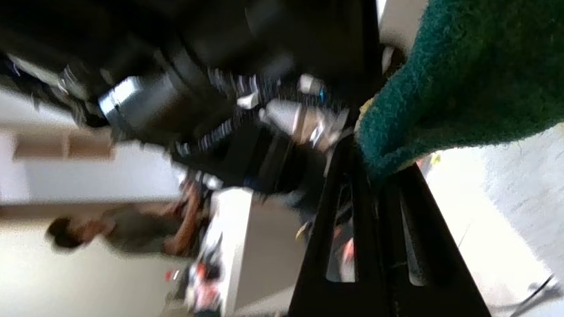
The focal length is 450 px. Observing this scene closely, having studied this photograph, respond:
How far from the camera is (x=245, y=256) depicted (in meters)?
1.689

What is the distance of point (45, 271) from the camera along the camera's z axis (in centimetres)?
366.5

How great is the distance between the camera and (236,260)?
5.231ft

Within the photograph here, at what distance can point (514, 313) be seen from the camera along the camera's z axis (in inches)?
42.60

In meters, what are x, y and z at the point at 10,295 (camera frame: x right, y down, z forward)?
(-2.106, 1.078, 3.683)

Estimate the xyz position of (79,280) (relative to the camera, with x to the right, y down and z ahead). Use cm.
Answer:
(-164.0, 99.6, 380.0)

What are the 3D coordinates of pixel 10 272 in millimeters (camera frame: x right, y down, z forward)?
(-2046, 869, 3583)

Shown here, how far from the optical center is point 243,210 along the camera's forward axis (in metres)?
1.532

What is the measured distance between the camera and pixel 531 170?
271 millimetres

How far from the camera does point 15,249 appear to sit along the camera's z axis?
11.488 feet

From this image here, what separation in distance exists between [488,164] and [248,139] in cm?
22.8

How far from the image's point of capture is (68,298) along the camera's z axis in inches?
151.59

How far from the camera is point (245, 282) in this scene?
1.692m
